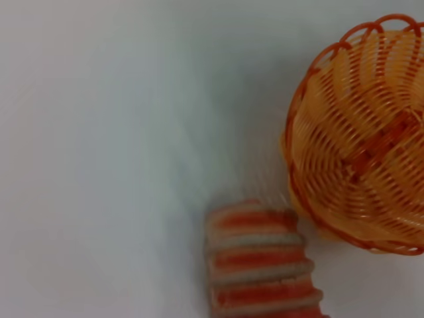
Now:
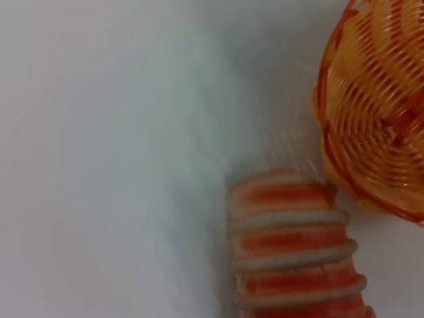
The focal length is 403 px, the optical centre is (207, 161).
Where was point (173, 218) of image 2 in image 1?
[160, 240]
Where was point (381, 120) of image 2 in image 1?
[341, 159]
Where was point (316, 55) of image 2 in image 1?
[286, 102]
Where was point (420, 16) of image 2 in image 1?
[376, 70]
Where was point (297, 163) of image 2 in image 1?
[268, 194]
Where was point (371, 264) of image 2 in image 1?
[330, 282]
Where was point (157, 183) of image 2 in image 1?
[147, 210]
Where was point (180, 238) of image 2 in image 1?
[165, 257]
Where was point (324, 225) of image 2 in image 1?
[282, 247]
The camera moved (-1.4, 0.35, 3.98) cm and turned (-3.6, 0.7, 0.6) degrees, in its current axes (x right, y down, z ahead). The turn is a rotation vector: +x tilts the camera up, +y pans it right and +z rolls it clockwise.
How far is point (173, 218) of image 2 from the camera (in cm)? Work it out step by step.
Match in image 1: (160, 240)
Lens distortion: small
Without the rotation = (160, 240) rotated by (3.6, -0.7, -0.6) degrees = (156, 215)
Parallax in x = 156 - 173 = -17 px
Pixels from centre = 156 - 207 = -51 px
Depth = (focal length * move right - pixels from centre * move ahead) / parallax = (403 * (-1.4) - (-51) * 3.98) / (-17) = (-564.2 - (-202.98)) / (-17) = -361.22 / (-17) = 21.2 cm
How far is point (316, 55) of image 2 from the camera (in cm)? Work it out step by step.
Match in image 1: (286, 102)
Lens distortion: small
Without the rotation = (286, 102) rotated by (3.6, -0.7, -0.6) degrees = (281, 75)
Parallax in x = 281 - 316 = -35 px
Pixels from centre = 281 - 207 = 74 px
Depth = (focal length * move right - pixels from centre * move ahead) / parallax = (403 * (-1.4) - 74 * 3.98) / (-35) = (-564.2 - 294.52) / (-35) = -858.72 / (-35) = 24.5 cm
